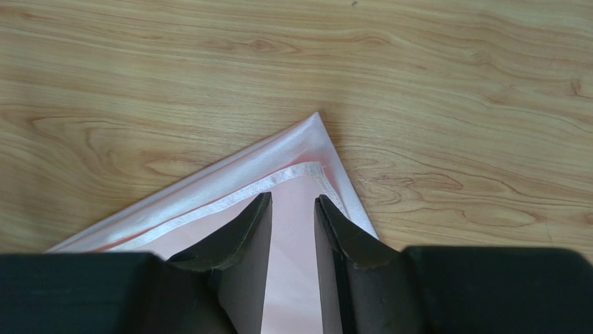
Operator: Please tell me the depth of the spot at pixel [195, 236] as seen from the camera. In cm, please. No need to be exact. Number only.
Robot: 22
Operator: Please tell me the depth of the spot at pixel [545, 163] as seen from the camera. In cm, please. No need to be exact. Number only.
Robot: 18
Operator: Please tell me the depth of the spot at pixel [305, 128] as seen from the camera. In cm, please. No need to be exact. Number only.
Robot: 18
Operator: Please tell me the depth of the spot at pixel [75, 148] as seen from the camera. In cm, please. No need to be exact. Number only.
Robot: 21
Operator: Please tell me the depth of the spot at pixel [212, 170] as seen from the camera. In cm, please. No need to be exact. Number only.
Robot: 20
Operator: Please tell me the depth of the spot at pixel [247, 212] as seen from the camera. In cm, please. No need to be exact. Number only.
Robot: 12
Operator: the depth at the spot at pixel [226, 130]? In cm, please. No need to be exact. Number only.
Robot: 19
